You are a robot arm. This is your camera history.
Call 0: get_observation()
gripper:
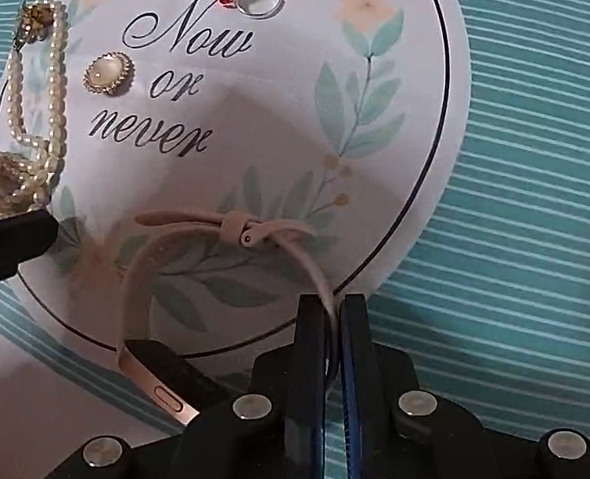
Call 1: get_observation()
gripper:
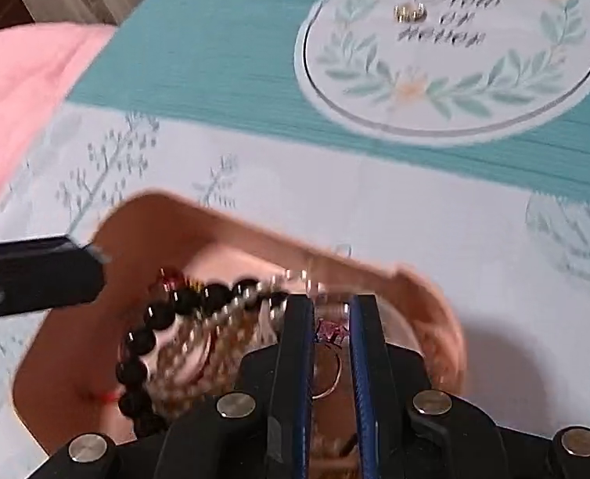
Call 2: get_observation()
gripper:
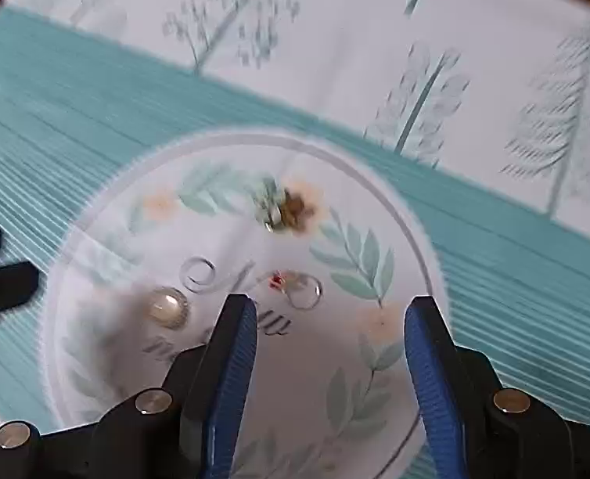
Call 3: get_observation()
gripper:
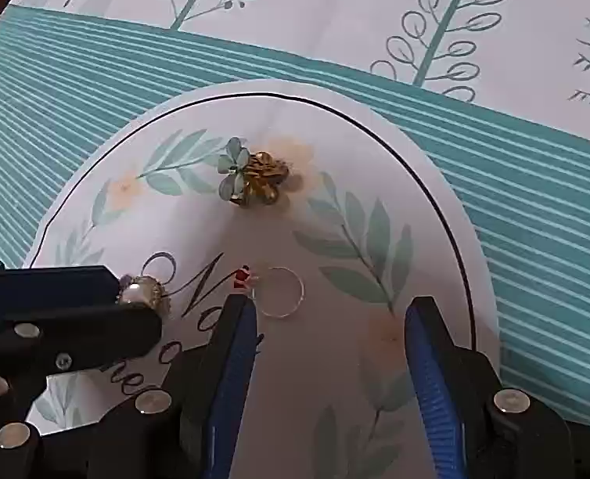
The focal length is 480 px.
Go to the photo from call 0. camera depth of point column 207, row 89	6.2 inches
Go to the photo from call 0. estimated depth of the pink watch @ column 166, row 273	6.0 inches
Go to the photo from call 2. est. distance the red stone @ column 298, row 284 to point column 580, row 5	9.8 inches
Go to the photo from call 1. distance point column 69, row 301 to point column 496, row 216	6.7 inches
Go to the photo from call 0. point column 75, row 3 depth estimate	7.4 inches
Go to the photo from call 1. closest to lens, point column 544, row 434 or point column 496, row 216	Point column 544, row 434
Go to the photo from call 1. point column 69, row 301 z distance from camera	5.6 inches
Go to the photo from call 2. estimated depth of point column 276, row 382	8.3 inches
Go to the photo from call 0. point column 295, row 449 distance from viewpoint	2.9 inches
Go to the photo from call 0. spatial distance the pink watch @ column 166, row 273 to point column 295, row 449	3.6 inches
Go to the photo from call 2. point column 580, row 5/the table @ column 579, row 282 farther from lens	Point column 580, row 5
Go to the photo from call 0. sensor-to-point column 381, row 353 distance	4.0 inches
